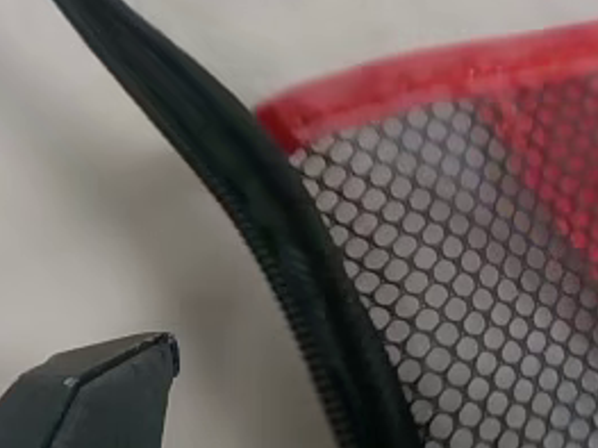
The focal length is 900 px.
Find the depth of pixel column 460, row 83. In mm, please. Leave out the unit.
160
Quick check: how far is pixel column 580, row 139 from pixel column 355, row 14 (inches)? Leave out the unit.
2.3
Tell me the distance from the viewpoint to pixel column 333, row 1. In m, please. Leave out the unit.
0.193
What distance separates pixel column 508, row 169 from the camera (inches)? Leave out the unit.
6.0
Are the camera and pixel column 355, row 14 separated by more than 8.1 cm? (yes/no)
Yes.
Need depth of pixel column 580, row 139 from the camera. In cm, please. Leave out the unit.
15.8
